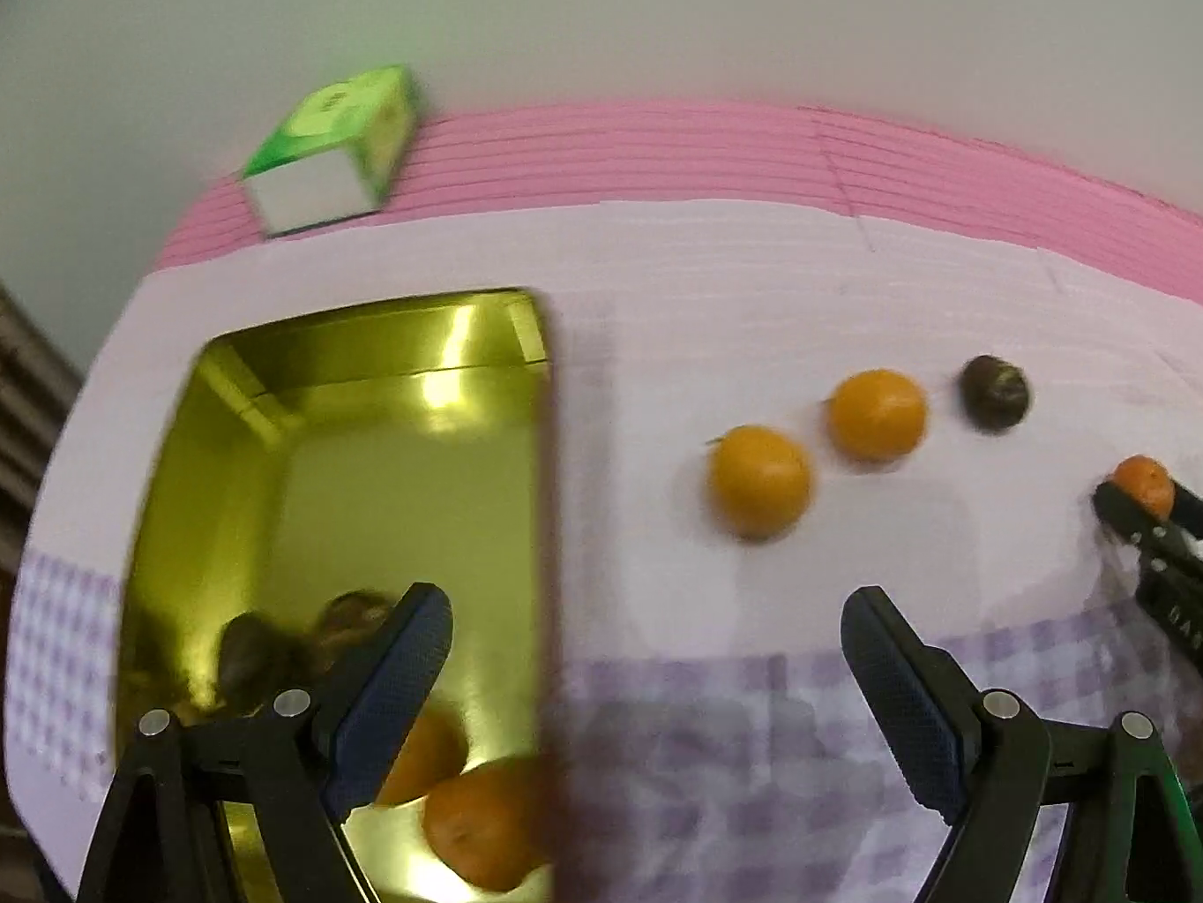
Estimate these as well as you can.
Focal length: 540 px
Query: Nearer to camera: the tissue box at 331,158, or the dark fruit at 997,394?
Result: The dark fruit.
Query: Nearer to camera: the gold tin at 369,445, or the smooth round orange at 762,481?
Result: The smooth round orange.
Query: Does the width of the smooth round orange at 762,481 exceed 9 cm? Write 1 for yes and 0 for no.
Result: 0
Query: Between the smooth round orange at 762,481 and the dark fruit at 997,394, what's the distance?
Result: 129 mm.
